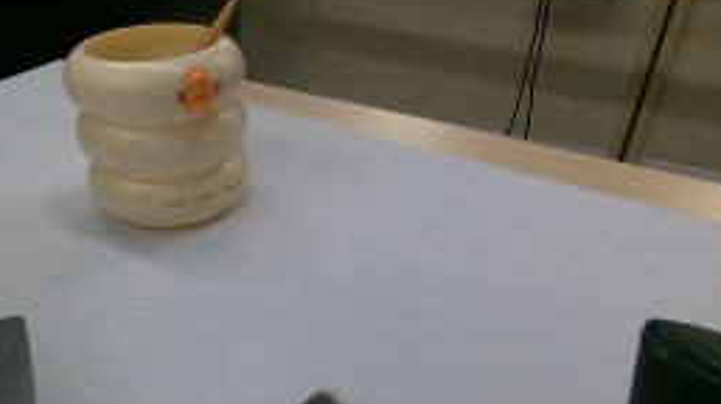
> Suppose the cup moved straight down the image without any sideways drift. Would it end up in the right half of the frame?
no
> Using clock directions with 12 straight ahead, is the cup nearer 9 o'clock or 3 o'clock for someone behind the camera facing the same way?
9 o'clock
